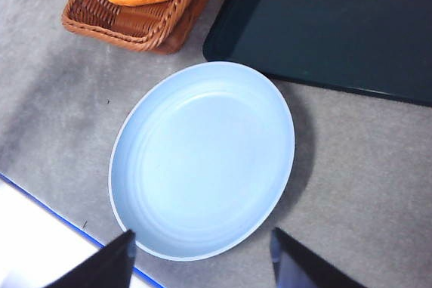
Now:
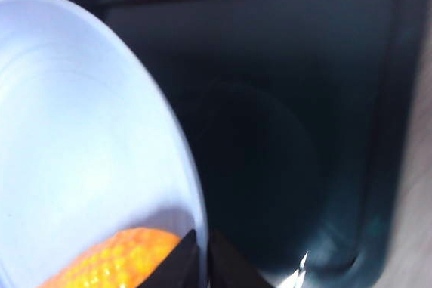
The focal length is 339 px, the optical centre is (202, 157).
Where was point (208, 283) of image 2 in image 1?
on the gripper
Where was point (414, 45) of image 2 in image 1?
out of view
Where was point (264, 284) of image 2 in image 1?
on the gripper
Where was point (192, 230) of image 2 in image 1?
on the gripper
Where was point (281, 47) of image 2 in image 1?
out of view
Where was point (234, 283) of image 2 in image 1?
on the gripper
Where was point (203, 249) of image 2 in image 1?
on the gripper
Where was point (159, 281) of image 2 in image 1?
on the gripper
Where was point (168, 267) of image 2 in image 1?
on the gripper
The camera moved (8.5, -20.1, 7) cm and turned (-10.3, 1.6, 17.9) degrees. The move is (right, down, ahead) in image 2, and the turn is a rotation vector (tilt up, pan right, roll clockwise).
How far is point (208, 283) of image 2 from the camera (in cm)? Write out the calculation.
In image 1: it moves with the camera, so can't triangulate
Depth ≈ 10.8 cm
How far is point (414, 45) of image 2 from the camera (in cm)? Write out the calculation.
In image 1: out of view, so can't triangulate
Depth ≈ 15.5 cm
